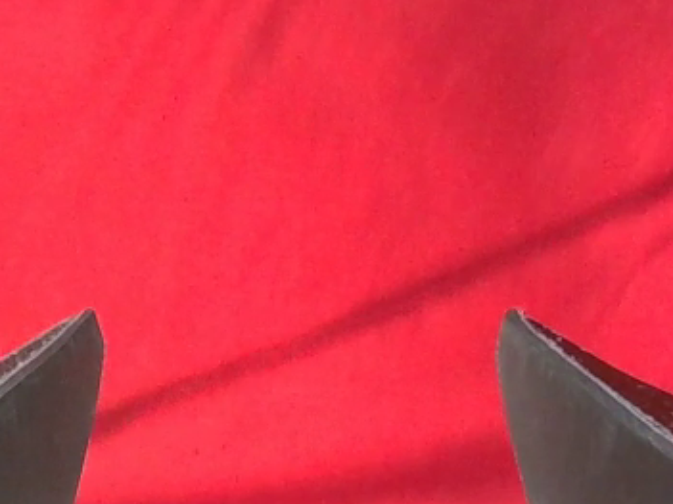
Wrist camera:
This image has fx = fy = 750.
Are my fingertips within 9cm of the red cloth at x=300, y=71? no
